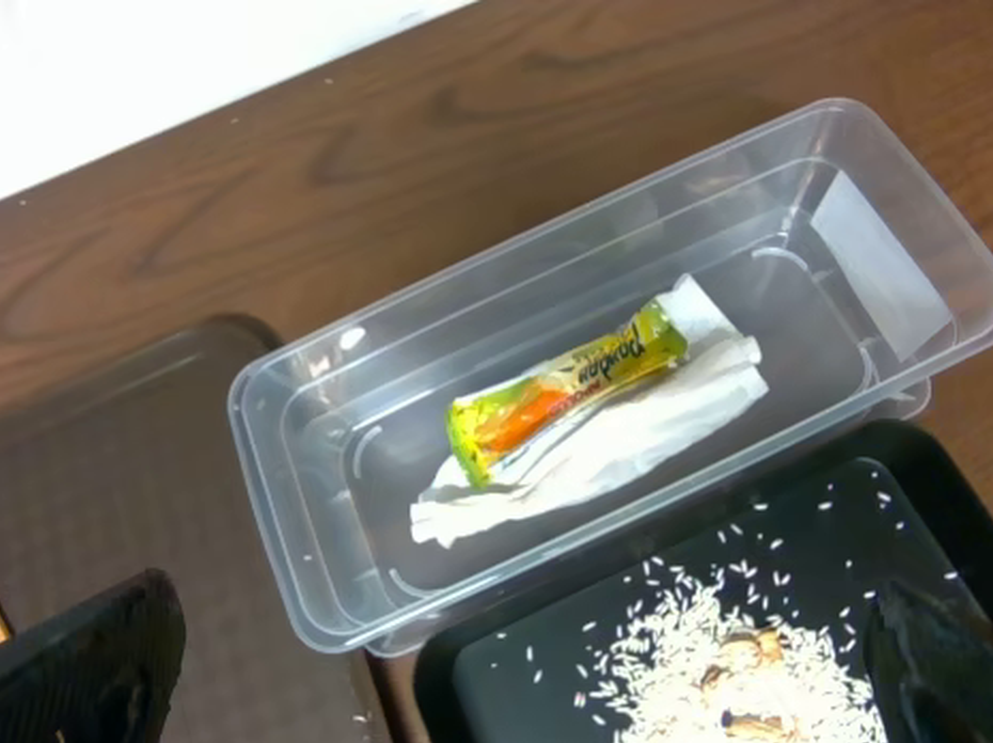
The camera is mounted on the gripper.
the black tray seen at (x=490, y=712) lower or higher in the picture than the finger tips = Lower.
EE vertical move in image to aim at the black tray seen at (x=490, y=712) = Down.
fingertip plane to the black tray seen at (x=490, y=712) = 17 cm.
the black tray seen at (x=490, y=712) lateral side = Left.
